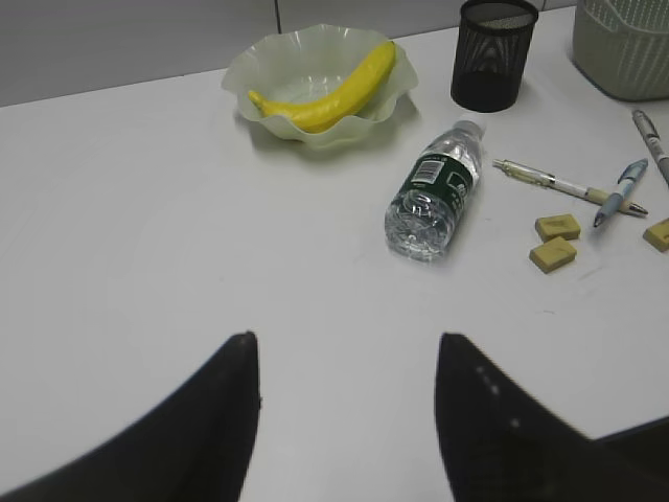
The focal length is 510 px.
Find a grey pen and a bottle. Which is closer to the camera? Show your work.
Grey pen: at (632, 173), depth: about 49.0 cm
Bottle: at (423, 213), depth: about 41.9 cm
Depths: 41.9 < 49.0
Closer: bottle
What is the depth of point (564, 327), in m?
0.399
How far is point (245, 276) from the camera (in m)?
0.447
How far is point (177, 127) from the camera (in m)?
0.604
